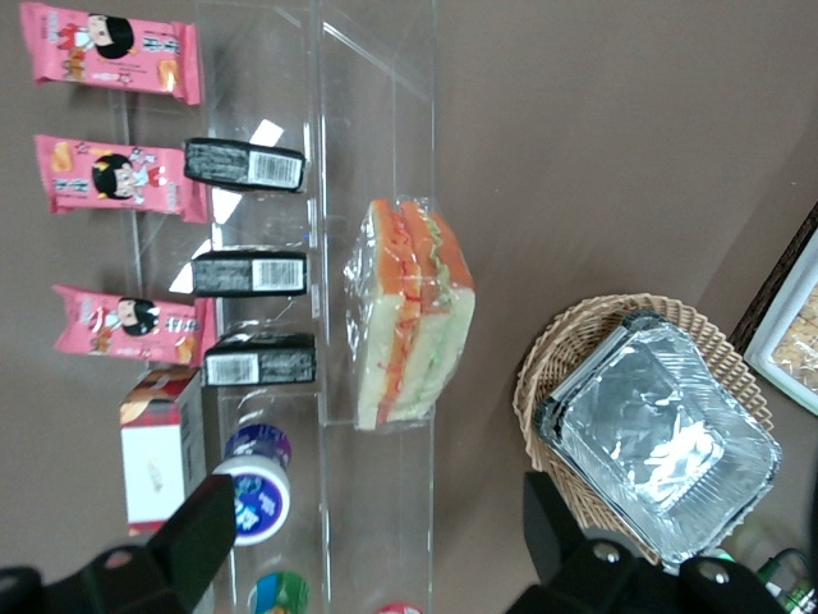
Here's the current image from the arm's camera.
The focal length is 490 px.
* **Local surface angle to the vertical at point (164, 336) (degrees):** 87
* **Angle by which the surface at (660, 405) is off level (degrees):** 0
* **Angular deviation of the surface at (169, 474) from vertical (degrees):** 89
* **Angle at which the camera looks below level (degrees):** 78
